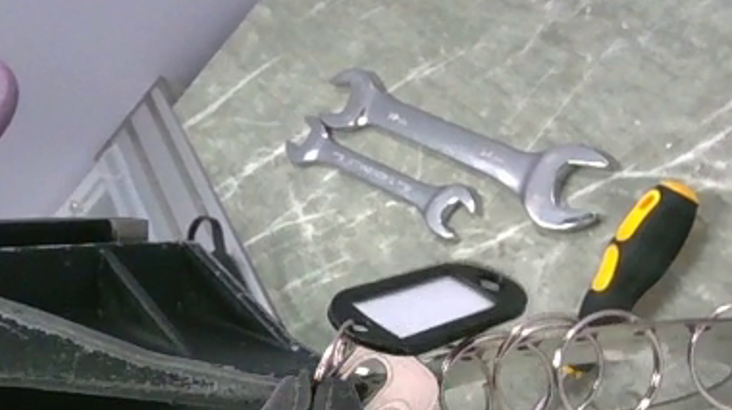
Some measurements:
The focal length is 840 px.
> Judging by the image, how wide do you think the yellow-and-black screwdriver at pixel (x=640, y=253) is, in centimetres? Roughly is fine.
3 cm
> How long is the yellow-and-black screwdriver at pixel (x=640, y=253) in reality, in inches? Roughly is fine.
3 in
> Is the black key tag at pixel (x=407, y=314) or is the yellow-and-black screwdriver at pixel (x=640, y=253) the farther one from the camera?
the yellow-and-black screwdriver
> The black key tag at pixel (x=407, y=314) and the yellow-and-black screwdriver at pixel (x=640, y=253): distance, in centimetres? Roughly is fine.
25 cm
